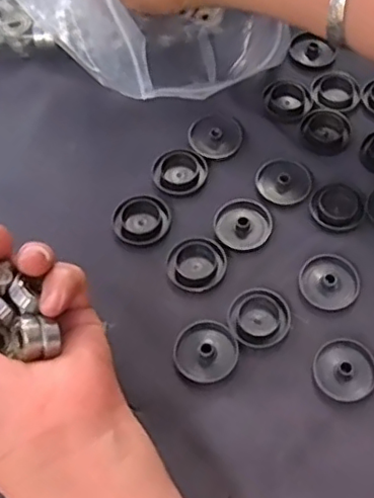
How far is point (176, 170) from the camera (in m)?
0.371
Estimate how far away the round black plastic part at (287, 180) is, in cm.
37.5
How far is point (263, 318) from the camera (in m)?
0.330
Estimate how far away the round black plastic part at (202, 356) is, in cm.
32.3
